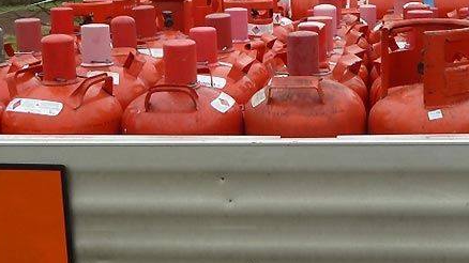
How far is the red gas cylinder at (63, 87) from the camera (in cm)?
184.3
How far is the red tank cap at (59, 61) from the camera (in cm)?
186.4
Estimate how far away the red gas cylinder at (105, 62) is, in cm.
210.7
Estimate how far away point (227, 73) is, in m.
2.07
